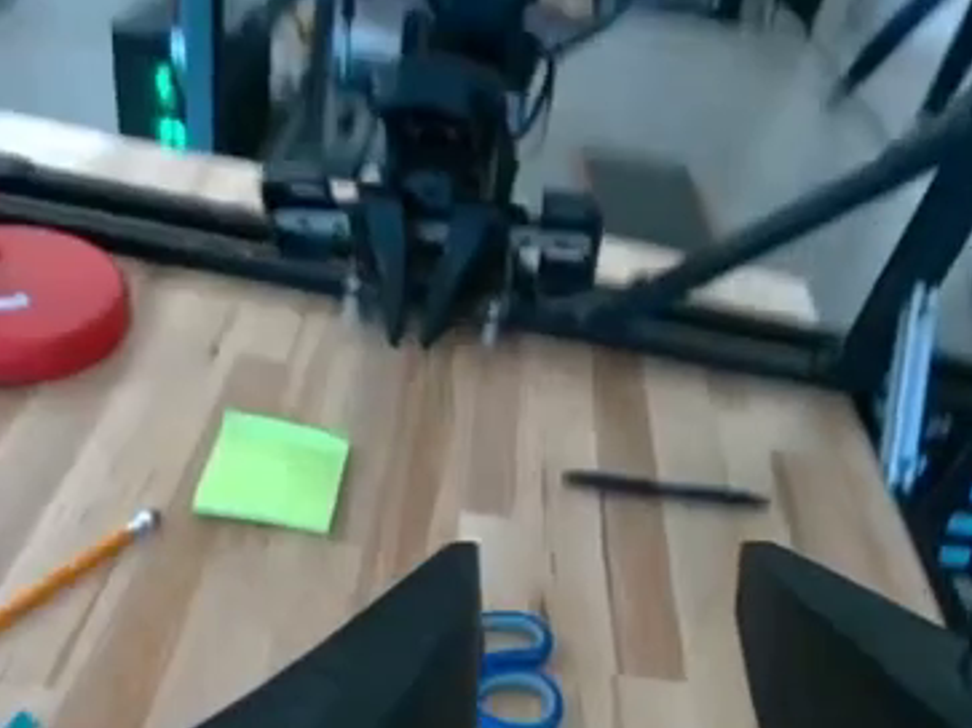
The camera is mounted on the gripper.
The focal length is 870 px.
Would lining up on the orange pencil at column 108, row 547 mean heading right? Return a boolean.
false
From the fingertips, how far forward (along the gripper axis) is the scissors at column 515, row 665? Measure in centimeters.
28.1 cm
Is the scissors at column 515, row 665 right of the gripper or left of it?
left
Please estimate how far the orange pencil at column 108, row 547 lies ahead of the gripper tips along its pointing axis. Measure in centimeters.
30.4 cm
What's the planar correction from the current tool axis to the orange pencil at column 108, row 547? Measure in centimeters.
23.9 cm to the left / 15.2 cm down
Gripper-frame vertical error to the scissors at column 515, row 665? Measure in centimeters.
20.7 cm down
